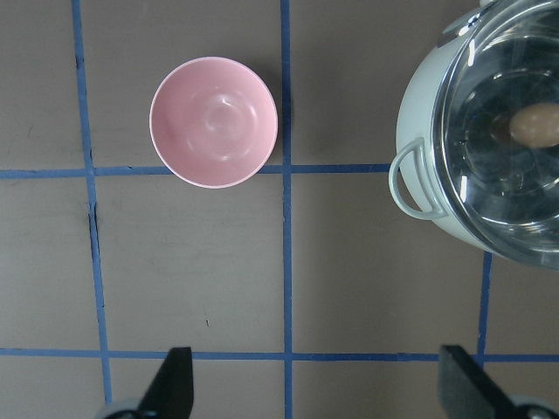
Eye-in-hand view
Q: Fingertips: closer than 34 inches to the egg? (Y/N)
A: Y
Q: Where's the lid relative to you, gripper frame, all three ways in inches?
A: 8.1 inches to the right; 4.9 inches up; 10.5 inches forward
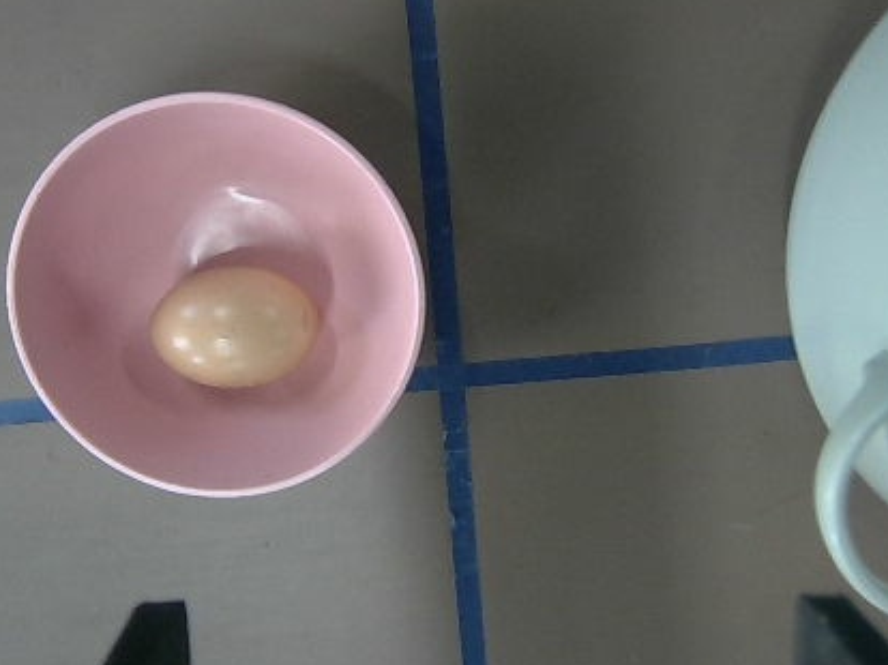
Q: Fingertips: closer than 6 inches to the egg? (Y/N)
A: N
